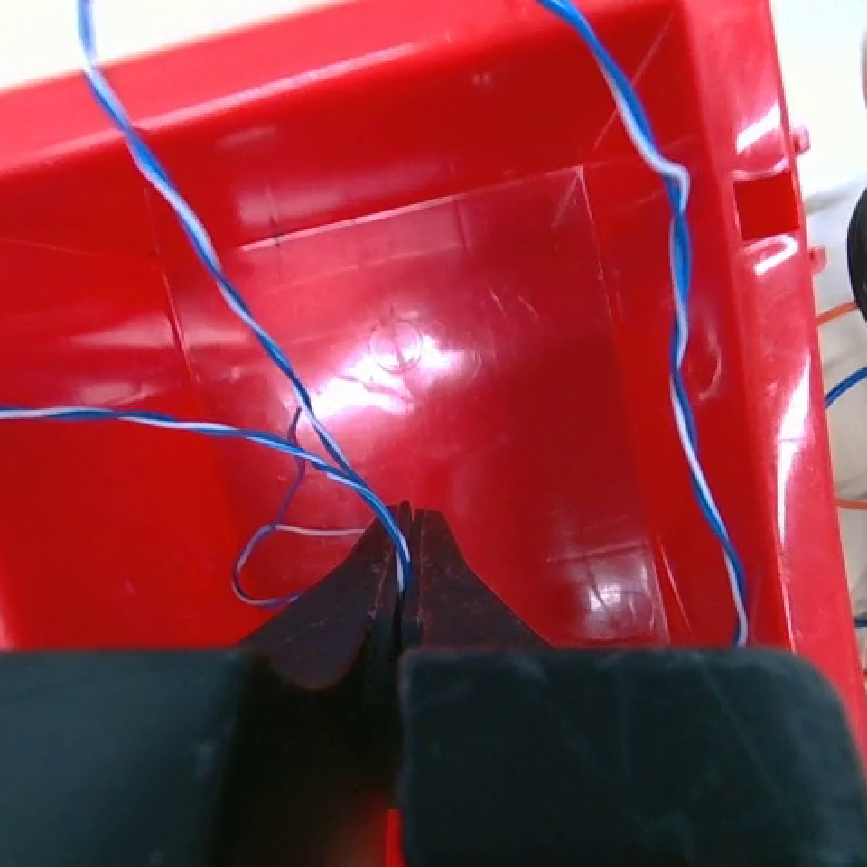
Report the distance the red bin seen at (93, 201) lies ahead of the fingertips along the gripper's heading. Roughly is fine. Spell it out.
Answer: Nine millimetres
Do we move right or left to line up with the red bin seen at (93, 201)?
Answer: Left
